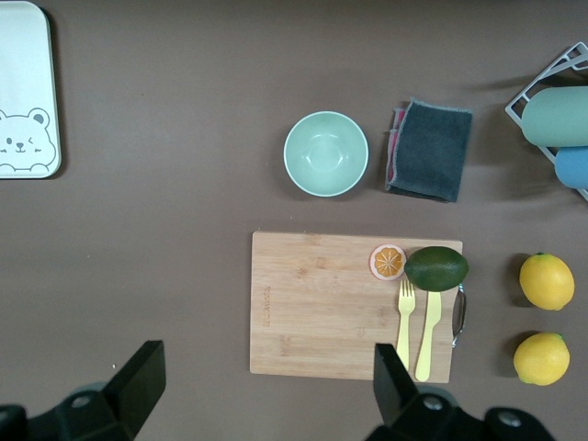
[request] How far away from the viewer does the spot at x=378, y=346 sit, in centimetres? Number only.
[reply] 13.9
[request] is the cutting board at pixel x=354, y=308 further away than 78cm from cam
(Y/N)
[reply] N
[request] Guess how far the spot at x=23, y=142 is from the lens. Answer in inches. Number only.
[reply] 22.5
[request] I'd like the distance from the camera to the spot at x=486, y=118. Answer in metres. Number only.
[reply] 0.544
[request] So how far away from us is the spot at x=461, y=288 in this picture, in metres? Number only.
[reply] 0.571
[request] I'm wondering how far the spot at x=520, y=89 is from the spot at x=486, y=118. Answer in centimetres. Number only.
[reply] 6.6
